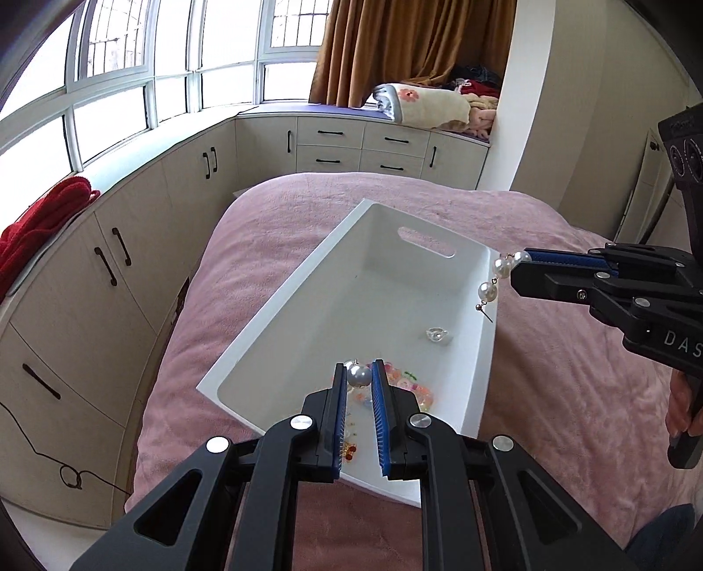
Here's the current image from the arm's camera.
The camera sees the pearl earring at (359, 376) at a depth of 12 centimetres.
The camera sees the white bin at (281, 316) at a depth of 21 centimetres.
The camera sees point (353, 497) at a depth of 19 centimetres.
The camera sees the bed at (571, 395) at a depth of 27 centimetres.
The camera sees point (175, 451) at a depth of 19 centimetres.
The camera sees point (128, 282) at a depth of 59 centimetres.
